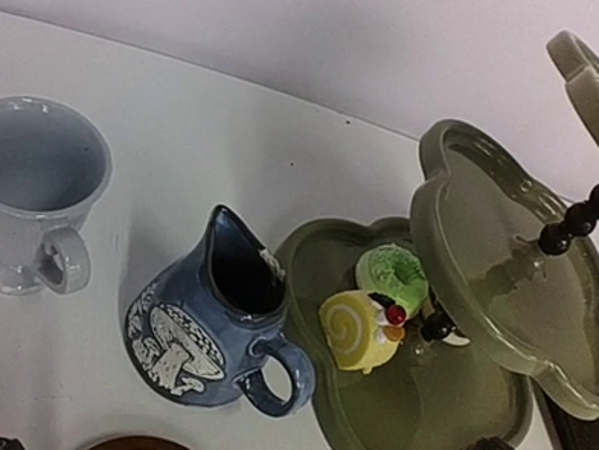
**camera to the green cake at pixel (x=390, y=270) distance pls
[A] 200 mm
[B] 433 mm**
[B] 433 mm

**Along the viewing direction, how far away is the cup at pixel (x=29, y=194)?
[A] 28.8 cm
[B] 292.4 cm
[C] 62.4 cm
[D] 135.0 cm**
[A] 28.8 cm

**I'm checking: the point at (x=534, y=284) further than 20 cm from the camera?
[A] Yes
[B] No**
[A] Yes

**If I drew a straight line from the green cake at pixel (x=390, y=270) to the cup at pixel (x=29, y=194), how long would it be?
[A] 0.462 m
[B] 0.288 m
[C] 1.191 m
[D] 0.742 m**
[B] 0.288 m

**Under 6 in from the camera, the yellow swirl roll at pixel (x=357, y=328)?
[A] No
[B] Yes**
[A] No

